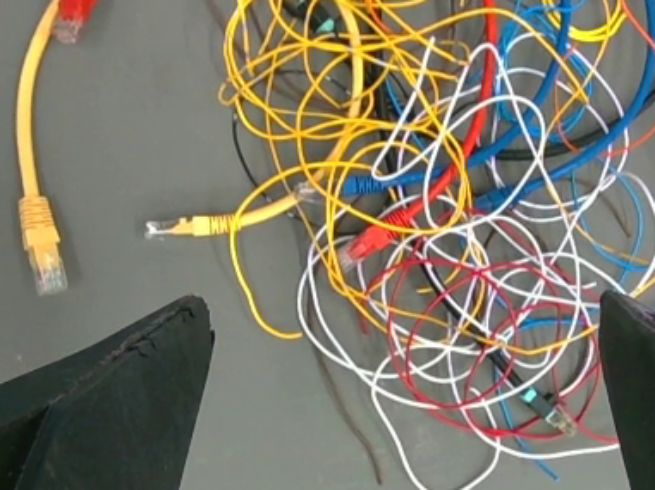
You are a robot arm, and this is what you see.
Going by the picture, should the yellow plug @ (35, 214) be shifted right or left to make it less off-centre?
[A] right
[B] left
[A]
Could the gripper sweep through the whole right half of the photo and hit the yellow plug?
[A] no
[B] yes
[A]
